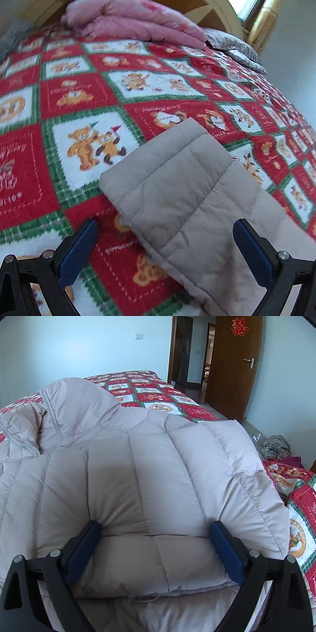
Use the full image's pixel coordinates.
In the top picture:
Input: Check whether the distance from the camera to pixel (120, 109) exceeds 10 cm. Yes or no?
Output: Yes
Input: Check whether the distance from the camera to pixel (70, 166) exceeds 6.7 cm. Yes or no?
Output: Yes
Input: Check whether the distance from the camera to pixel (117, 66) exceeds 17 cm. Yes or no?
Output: Yes
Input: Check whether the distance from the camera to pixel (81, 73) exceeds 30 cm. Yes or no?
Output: No
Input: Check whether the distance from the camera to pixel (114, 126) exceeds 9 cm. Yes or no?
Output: Yes
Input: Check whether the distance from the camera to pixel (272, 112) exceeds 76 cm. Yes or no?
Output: No
